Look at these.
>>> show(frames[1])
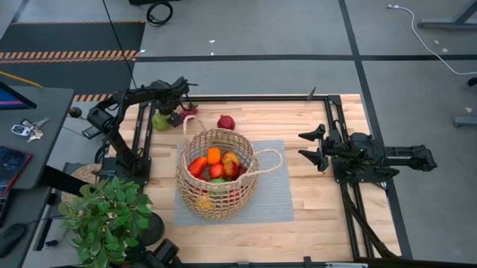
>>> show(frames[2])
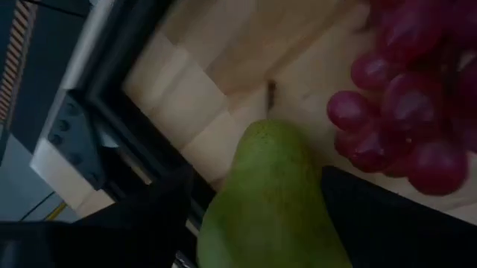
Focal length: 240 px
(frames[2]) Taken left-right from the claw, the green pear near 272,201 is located 2 mm to the right.
